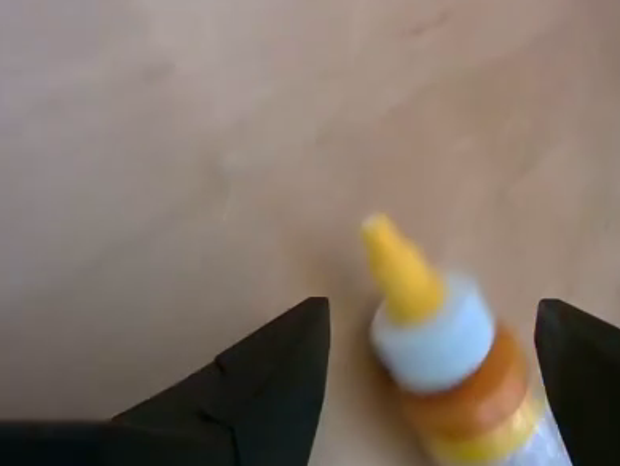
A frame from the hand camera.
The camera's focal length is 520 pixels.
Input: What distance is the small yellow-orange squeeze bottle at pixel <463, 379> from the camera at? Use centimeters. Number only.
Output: 11.9
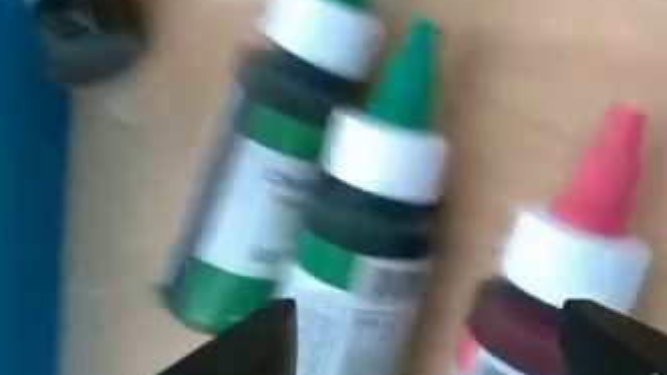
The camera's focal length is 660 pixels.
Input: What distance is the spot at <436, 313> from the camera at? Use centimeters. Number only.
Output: 17.5
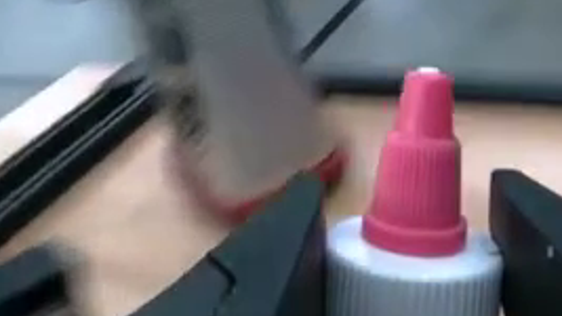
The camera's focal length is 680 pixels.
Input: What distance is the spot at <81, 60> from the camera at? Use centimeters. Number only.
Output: 320.0
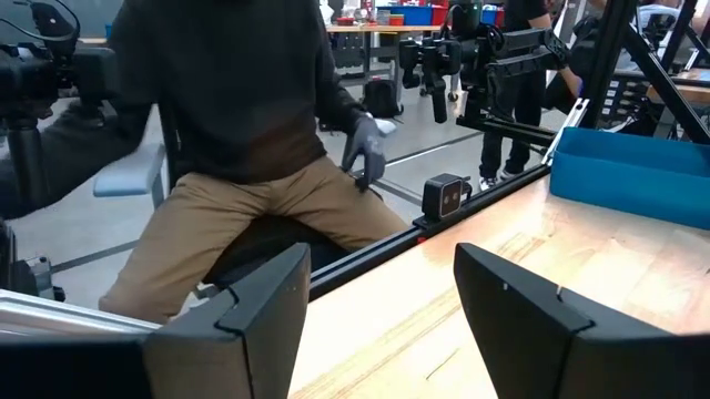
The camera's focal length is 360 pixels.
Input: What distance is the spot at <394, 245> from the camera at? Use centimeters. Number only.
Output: 41.2
